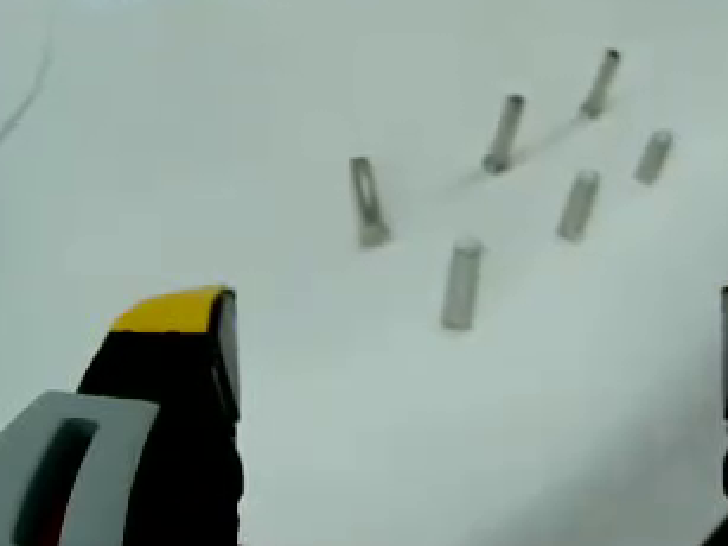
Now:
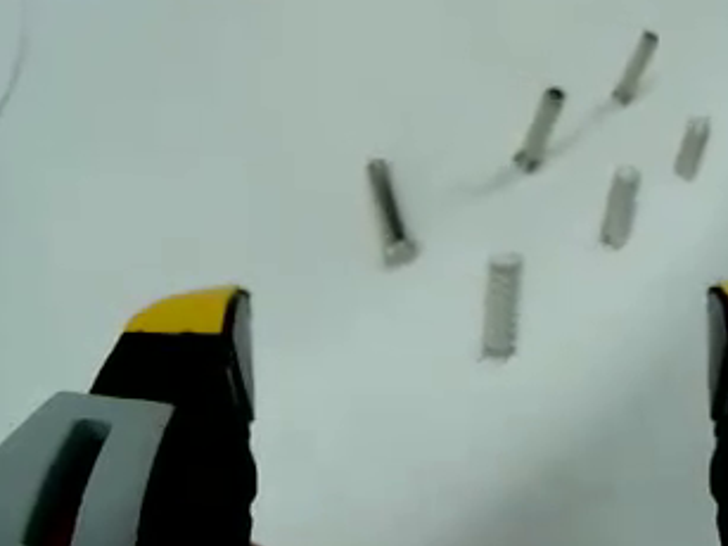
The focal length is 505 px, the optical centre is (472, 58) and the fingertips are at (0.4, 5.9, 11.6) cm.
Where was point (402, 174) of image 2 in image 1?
[380, 171]
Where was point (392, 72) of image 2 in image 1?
[377, 84]
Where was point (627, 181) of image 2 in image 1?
[587, 183]
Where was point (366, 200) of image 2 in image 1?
[347, 190]
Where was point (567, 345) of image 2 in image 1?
[523, 323]
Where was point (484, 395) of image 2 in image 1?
[444, 363]
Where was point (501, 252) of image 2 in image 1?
[464, 238]
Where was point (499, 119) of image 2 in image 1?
[472, 125]
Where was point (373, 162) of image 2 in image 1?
[355, 159]
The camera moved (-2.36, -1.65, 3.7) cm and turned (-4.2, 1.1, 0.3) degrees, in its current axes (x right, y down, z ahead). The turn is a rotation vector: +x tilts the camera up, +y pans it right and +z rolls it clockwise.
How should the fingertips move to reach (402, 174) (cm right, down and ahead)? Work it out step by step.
Same point in image 1: (380, 171)
Lens distortion: small
Without the rotation = (380, 171) rotated by (4.2, -1.1, -0.3) degrees = (372, 134)
Shift in y = 134 - 174 = -40 px
Pixels from centre = 134 - 58 = 76 px
Depth = (focal length · move down - pixels from centre · move ahead) / shift = (505 · (-1.65) - 76 · 3.7) / (-40) = (-833.25 - 281.2) / (-40) = -1114.45 / (-40) = 27.9 cm
Right of the camera ≈ -4.0 cm
Down from the camera ≈ 6.5 cm
From the fingertips = (right, down, depth) - fingertips = (-4.0, 6.5, 27.9) - (0.4, 5.9, 11.6) = (-4.4, 0.6, 16.3) cm
Would closing now pinch that exact spot? no
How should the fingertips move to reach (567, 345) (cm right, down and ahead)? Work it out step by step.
Same point in image 1: (523, 323)
Lens distortion: too large to triangulate
Depth by eye ≈ 21.1 cm
Right of the camera ≈ 4.6 cm
Down from the camera ≈ 13.7 cm
From the fingertips = (right, down, depth) - fingertips = (4.6, 13.7, 21.1) - (0.4, 5.9, 11.6) = (4.2, 7.8, 9.5) cm
Would closing now pinch that exact spot? no
